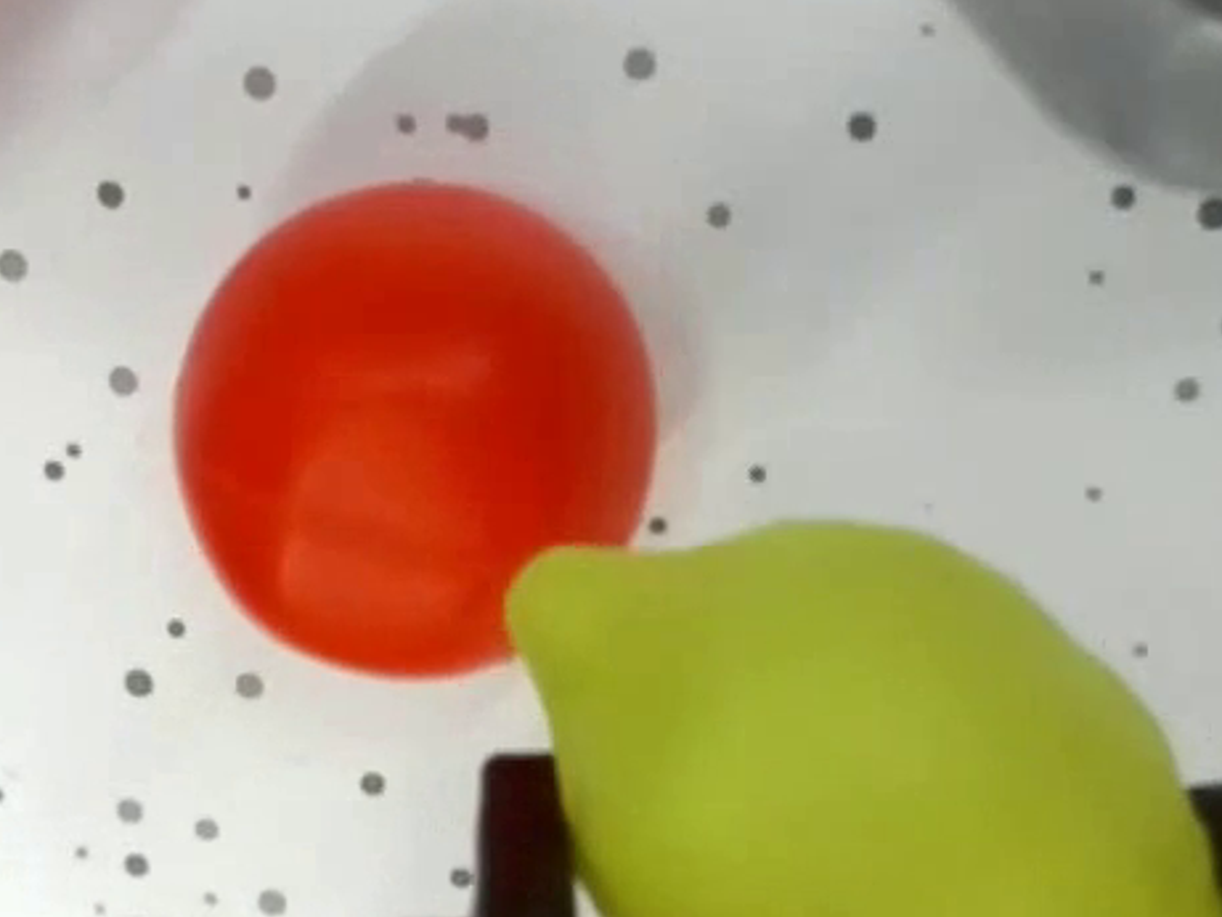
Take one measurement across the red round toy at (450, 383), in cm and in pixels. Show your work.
Actual size: about 4.6 cm
Opposite edges: (232, 593), (588, 252)
Size in the image = sqrt((588 - 232)^2 + (593 - 252)^2) = 493 px
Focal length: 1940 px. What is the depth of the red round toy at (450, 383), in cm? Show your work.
Distance = focal length * actual size / size in the image = 1940 * 4.6 / 493 = 18.1 cm
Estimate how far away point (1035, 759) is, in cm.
14.4
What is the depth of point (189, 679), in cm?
21.8
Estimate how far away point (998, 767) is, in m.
0.14
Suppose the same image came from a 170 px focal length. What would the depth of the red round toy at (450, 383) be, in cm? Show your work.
Distance = focal length * actual size / size in the image = 170 * 4.6 / 493 = 1.6 cm
